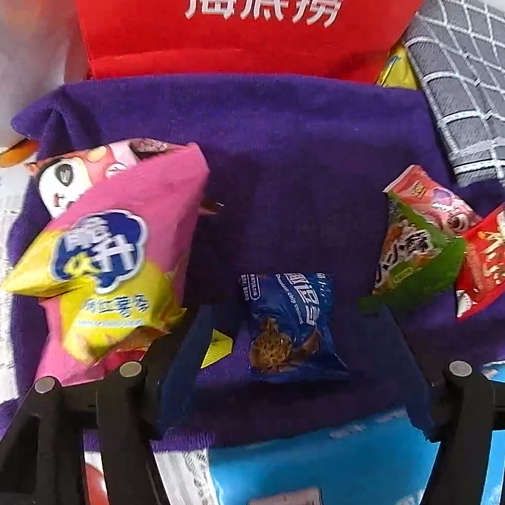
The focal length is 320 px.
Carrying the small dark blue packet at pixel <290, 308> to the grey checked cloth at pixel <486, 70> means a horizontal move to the right in the frame.
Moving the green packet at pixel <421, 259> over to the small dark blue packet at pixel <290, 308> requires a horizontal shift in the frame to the left.
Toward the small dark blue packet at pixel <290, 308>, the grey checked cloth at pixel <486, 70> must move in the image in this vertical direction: down.
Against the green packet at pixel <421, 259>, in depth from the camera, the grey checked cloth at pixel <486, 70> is farther.
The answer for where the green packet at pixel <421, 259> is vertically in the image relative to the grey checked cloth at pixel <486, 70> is down.
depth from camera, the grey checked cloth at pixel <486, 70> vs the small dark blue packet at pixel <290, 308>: farther
